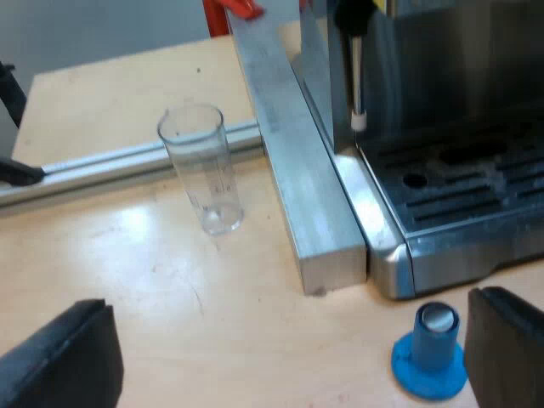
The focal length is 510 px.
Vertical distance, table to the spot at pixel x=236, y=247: 0 mm
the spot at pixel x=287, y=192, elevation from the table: 50 mm
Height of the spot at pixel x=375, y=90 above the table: 106 mm
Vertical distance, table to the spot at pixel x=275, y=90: 49 mm
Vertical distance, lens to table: 344 mm
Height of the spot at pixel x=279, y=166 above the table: 50 mm
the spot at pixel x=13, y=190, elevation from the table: 26 mm
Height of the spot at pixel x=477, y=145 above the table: 54 mm
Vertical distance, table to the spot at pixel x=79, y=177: 27 mm
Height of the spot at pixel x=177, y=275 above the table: 0 mm
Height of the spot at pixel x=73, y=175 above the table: 28 mm
